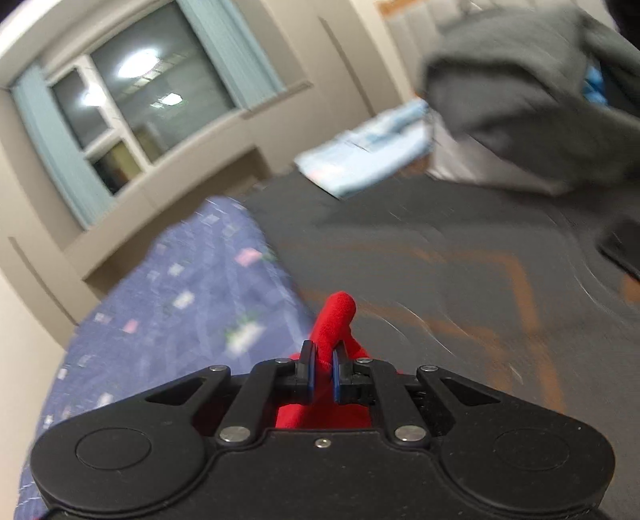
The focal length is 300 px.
What distance separates pixel (189, 167) from the camera? In inches, please. ~57.1 inches
What distance separates pixel (474, 132) from the camera? In inches, please. ~12.6 inches
What distance separates pixel (70, 331) from the camera? In inches, please. ~56.9 inches
What distance separates pixel (109, 249) from the camera? In inches, please. ~55.8 inches
